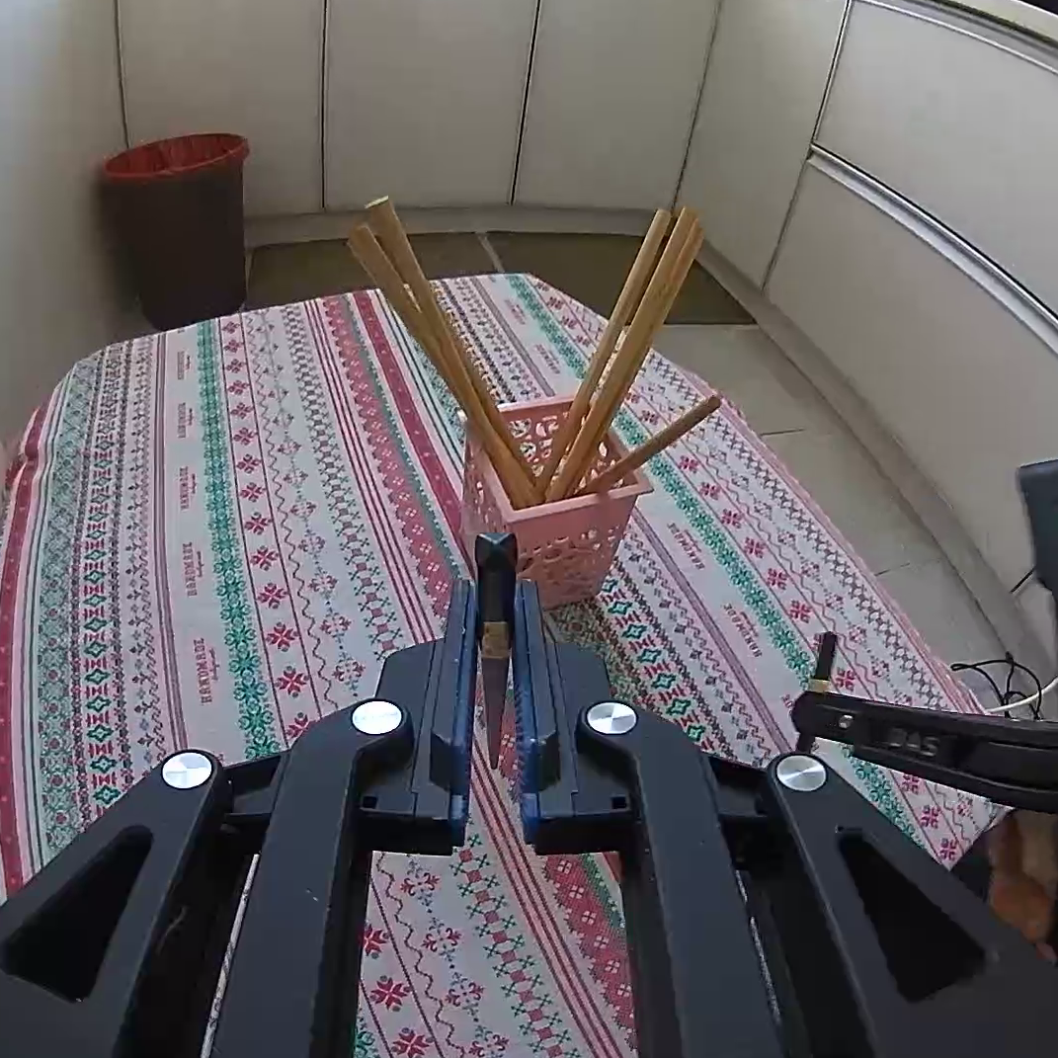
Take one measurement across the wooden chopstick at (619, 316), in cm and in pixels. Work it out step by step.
Real span ~ 16.9 cm
Opposite edges: (541, 491), (668, 211)
Span in the image = sqrt((668 - 541)**2 + (491 - 211)**2) = 307 px
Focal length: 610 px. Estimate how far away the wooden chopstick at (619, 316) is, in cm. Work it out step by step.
Depth = focal length * real span / span in the image = 610 * 16.9 / 307 = 33.6 cm
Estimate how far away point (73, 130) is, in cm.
66.6
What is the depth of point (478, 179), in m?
1.203
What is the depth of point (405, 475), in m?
0.419
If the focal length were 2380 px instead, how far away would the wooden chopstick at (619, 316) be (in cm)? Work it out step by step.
Depth = focal length * real span / span in the image = 2380 * 16.9 / 307 = 131.0 cm
